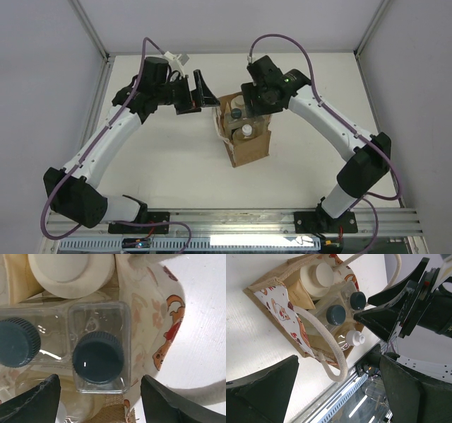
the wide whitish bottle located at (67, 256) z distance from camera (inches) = 5.9
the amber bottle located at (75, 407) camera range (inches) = 7.1
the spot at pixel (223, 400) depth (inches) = 3.9
